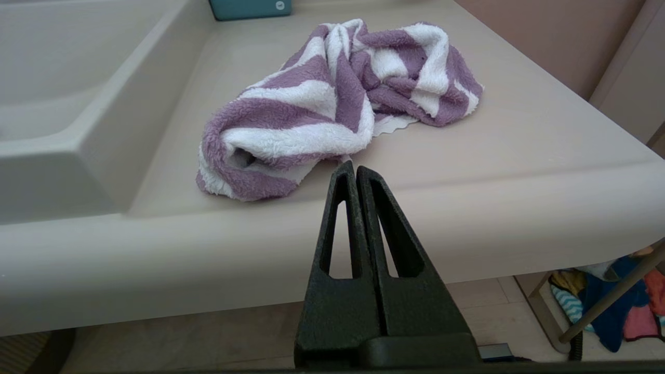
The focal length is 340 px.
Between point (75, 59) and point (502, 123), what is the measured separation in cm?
49.6

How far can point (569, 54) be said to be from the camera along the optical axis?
0.56m

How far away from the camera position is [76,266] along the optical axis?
0.676ft

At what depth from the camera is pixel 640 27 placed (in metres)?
0.49

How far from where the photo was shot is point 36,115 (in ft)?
1.36

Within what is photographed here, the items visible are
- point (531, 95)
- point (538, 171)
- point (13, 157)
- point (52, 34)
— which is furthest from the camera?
point (52, 34)

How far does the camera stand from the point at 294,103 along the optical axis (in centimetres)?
20.1

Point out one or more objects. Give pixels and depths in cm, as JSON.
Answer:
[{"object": "worktop", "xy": [520, 140], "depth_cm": 26.0}, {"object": "towel", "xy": [333, 104], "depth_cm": 22.8}]

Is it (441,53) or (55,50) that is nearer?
(441,53)

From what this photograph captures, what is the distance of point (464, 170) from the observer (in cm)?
24.0

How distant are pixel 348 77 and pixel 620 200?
0.20 meters

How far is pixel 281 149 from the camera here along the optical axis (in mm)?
190

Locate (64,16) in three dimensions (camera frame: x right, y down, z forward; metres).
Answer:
(-0.321, -0.205, 0.394)

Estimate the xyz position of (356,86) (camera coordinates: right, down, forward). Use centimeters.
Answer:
(1.5, -7.3, 23.8)

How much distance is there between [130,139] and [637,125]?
72.5 cm

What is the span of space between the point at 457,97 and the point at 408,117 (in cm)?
4.2

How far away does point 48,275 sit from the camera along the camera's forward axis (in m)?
0.20

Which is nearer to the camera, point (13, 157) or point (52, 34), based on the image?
point (13, 157)
